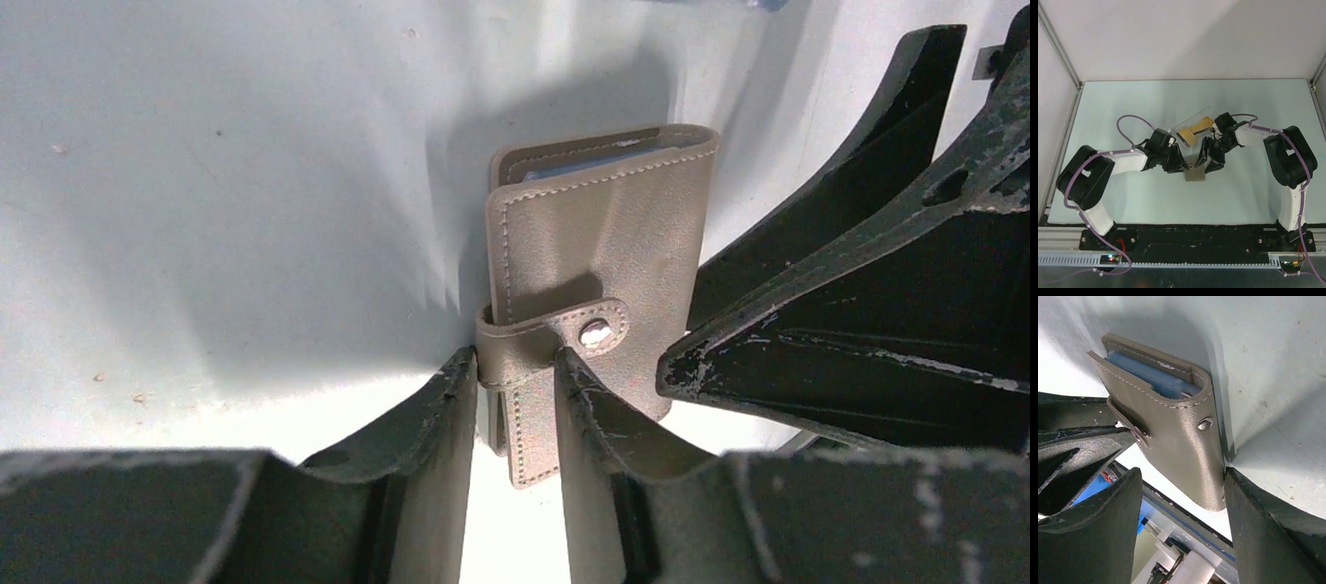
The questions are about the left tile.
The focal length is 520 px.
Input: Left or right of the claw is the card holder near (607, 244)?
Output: right
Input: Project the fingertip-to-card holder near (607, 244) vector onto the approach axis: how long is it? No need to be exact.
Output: around 0.02 metres
